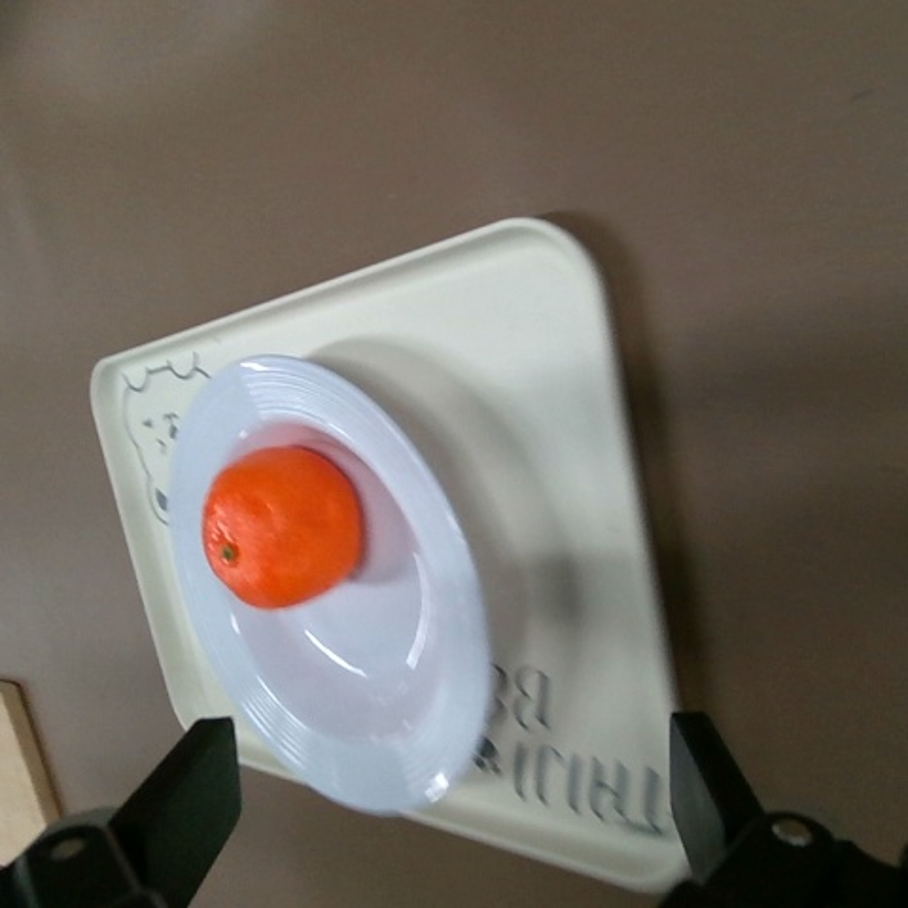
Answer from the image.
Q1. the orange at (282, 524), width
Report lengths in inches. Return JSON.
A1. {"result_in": 2.8}

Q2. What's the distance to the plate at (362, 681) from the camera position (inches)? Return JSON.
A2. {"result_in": 15.1}

